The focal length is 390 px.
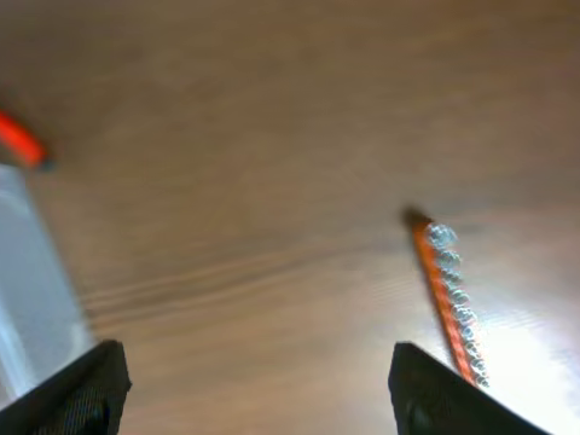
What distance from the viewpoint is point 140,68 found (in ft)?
0.89

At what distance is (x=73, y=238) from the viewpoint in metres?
0.28

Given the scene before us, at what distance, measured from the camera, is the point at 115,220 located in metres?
0.28

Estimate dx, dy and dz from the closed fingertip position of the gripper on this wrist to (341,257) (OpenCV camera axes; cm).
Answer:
(4.5, -0.5, 19.2)

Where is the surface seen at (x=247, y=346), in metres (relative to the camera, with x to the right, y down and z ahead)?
(-0.032, 0.095, 0.287)

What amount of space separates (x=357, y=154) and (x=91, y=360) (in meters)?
0.23

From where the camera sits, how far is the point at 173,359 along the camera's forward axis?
0.28 metres

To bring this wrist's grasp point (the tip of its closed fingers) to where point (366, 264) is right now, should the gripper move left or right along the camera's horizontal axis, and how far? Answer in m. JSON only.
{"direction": "right", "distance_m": 0.063}

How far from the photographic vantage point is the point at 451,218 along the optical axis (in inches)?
11.35

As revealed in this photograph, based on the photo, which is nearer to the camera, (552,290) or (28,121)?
(28,121)

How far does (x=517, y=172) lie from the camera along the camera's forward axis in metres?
0.29

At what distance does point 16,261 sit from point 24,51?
154 mm

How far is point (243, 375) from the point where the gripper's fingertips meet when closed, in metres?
0.21

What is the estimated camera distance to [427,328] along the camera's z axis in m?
0.29

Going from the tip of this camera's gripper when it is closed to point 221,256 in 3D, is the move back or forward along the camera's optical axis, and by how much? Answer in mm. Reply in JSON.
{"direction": "forward", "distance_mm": 188}

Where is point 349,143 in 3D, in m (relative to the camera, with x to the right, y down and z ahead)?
(0.042, -0.052, 0.281)

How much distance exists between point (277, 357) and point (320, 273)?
7.0cm

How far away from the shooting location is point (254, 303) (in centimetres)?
28.6

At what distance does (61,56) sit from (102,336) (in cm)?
20.8

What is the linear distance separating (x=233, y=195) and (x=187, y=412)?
167 millimetres

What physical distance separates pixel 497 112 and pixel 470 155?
0.112 ft

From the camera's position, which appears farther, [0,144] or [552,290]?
[552,290]

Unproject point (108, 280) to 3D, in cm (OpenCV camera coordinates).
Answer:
(-13.5, 4.7, 27.9)

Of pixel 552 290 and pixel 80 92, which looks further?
pixel 552 290

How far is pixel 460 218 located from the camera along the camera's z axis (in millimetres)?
289
